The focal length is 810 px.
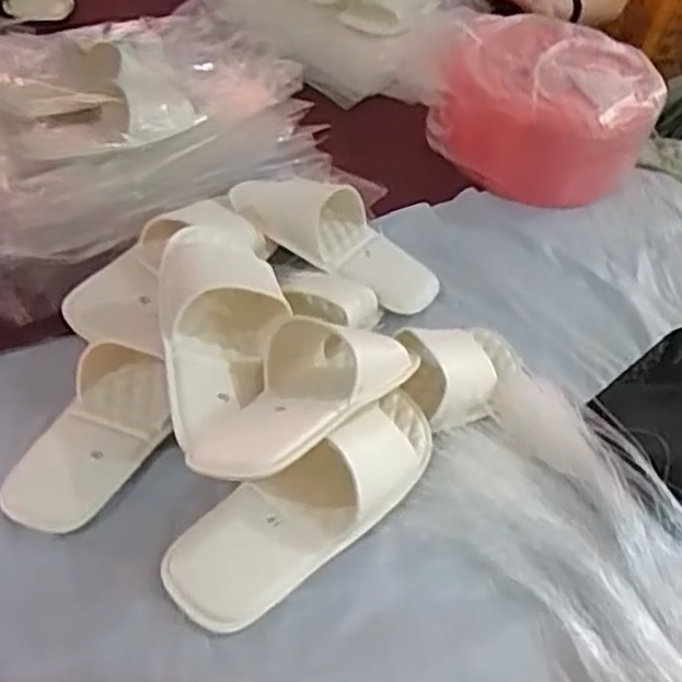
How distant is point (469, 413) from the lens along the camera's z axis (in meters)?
0.73

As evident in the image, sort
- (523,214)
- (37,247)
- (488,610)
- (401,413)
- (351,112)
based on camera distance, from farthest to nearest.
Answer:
(351,112) > (523,214) > (37,247) > (401,413) > (488,610)

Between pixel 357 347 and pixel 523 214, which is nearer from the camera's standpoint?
pixel 357 347

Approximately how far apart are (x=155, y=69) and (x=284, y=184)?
256 mm

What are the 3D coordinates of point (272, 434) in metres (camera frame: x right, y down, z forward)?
(-0.048, 0.066, 0.585)

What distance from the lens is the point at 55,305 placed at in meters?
0.80

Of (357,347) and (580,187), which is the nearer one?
(357,347)

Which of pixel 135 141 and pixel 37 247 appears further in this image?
pixel 135 141

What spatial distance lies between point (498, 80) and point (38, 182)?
1.820ft

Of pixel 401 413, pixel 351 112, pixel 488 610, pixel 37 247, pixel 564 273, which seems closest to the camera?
pixel 488 610

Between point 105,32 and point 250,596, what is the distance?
0.78m

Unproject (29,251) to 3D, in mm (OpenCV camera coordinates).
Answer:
(-291, -85, 775)

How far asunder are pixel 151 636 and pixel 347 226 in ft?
1.52

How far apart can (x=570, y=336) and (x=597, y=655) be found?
34.5cm

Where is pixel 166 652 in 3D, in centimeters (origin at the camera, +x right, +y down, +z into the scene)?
(-11.8, 21.2, 57.0)

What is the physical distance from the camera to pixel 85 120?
917mm

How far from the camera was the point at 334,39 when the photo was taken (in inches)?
47.18

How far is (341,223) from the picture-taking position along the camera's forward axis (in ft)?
2.86

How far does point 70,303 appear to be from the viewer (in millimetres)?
792

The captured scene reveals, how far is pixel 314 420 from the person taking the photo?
592 mm

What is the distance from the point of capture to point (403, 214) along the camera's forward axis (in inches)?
37.89

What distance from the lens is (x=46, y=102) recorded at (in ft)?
2.99

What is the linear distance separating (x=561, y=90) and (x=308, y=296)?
1.460 ft
